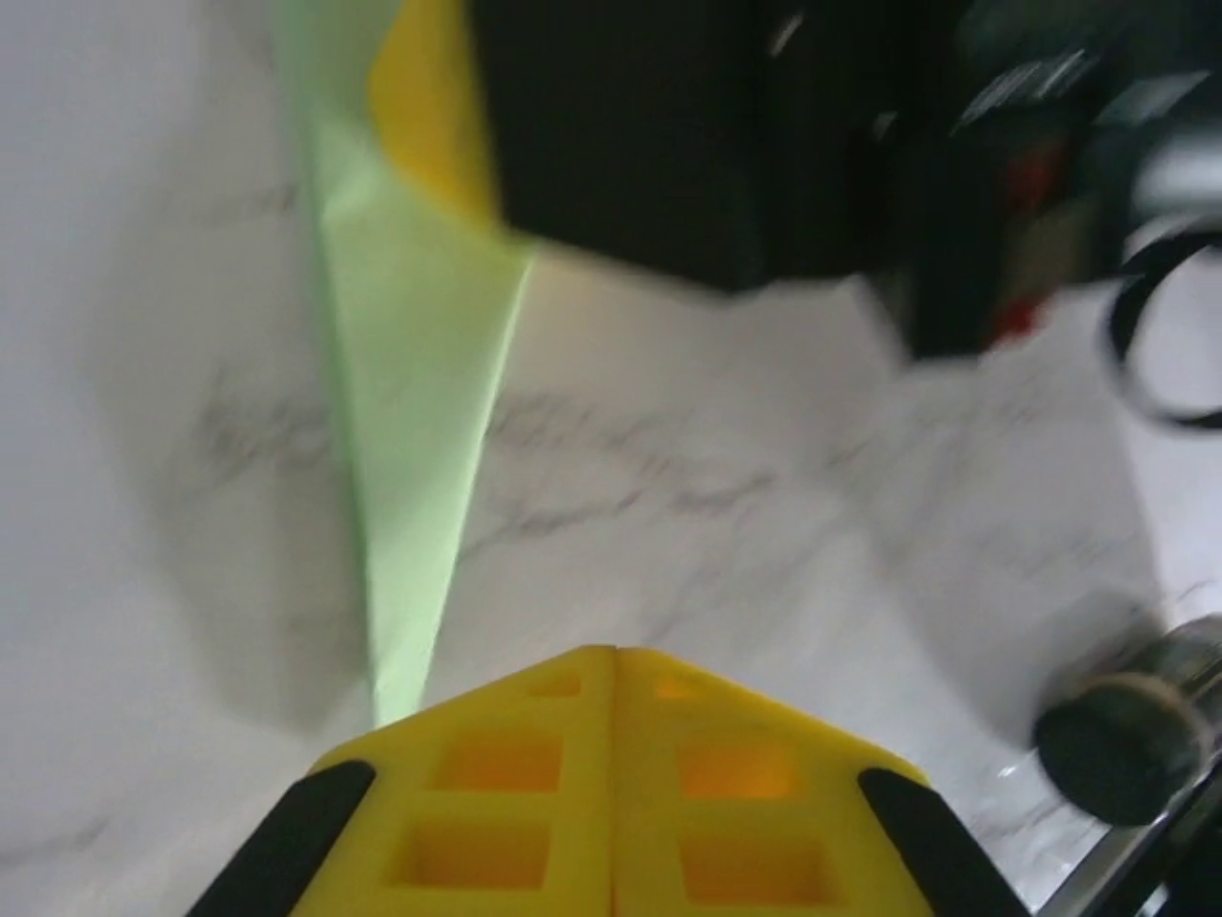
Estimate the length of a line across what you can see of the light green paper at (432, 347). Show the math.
Actual size: about 3.3 cm
Opposite edges: (331, 362), (508, 336)
Apparent size = sqrt((508 - 331)^2 + (362 - 336)^2) = 179 px
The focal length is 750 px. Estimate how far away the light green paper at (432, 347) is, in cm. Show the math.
Depth = focal length * actual size / apparent size = 750 * 3.3 / 179 = 13.8 cm
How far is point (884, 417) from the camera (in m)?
0.204
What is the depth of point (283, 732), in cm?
13.2
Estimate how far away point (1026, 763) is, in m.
0.260
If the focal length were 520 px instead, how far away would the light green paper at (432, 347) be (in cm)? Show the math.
Depth = focal length * actual size / apparent size = 520 * 3.3 / 179 = 9.6 cm
